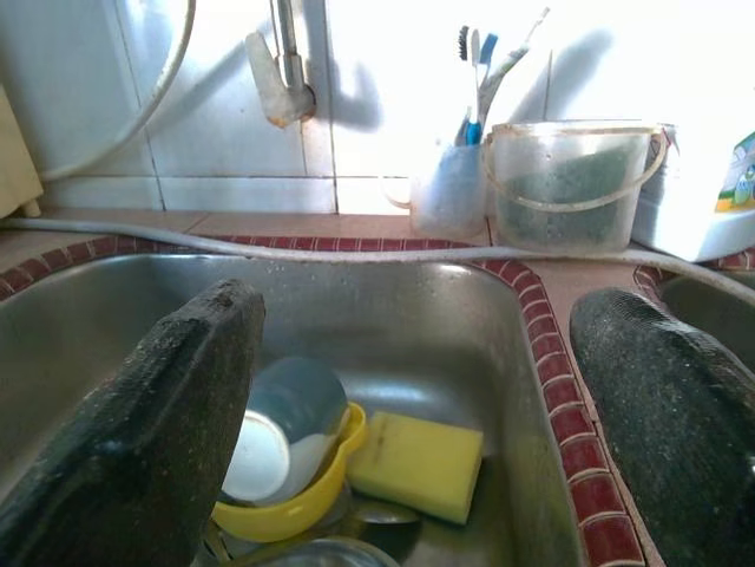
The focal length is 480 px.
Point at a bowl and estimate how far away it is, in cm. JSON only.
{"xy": [263, 525], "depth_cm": 29.4}
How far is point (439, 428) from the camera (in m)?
0.367
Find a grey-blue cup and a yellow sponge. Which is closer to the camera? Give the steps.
Grey-blue cup: pixel (295, 416), depth ≈ 28.3 cm
Yellow sponge: pixel (418, 463), depth ≈ 34.5 cm
Compare the depths: 28.3 < 34.5
Answer: grey-blue cup
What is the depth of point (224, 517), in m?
0.300
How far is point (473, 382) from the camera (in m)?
0.381
